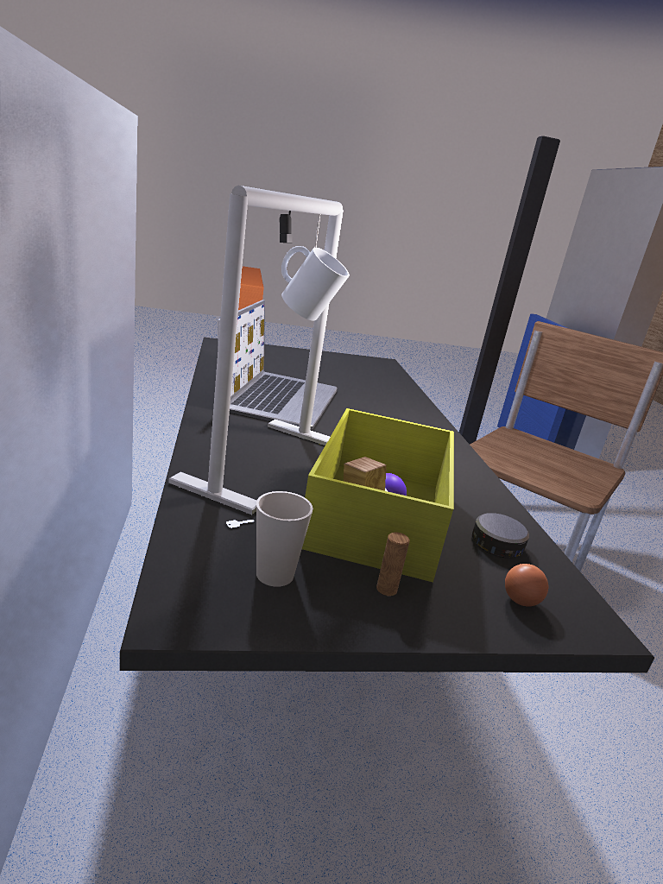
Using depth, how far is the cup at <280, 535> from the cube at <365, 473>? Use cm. 16.3
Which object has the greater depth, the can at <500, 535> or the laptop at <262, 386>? laptop
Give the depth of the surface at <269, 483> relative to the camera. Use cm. 97.7
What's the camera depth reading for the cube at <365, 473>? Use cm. 78.1
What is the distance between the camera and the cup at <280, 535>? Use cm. 68.5
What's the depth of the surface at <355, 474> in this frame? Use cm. 79.7
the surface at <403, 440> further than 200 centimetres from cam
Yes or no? no
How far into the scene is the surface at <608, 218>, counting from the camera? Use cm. 279.9
